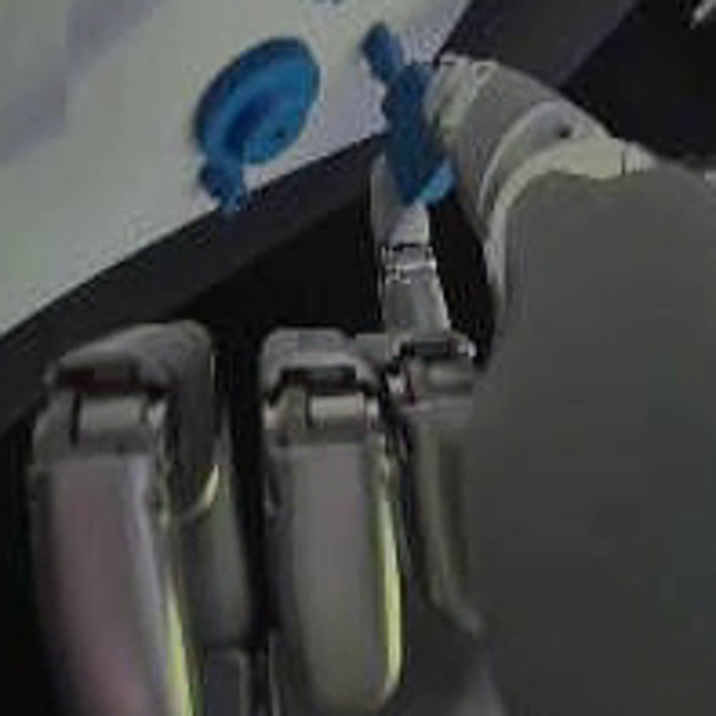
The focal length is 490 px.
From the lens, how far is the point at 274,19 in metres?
0.183

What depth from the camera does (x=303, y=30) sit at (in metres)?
0.200

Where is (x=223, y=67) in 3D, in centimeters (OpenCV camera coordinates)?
(-6.0, -9.2, 18.8)

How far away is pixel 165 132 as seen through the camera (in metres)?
0.198

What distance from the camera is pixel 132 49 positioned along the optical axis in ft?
0.481

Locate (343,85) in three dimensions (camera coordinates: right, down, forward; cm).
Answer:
(-1.3, -12.3, 26.6)

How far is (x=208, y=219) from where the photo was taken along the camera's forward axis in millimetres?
302

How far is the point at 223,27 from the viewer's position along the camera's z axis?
0.168 m

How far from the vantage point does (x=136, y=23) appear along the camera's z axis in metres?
0.139

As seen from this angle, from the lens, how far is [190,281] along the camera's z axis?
0.369 m

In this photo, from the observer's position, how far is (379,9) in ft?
0.725
